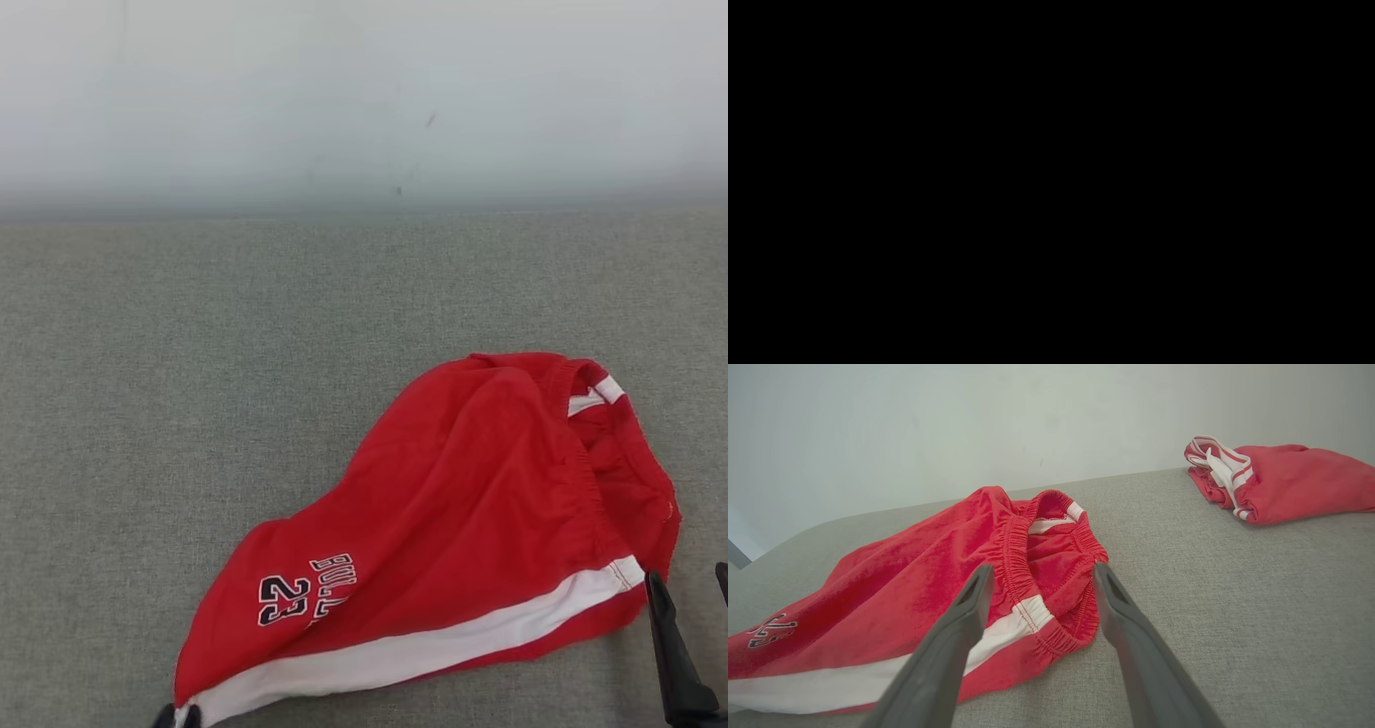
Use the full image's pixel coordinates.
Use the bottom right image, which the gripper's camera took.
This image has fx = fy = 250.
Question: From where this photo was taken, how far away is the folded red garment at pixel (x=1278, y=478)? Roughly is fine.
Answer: 9 in.

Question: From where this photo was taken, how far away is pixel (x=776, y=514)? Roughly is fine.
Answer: 29 in.

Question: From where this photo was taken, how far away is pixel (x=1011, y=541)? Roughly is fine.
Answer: 7 in.

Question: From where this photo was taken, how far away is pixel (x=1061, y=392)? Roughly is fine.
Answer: 20 in.

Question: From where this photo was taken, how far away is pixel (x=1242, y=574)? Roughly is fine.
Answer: 7 in.

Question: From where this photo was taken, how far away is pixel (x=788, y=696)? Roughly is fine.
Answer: 7 in.

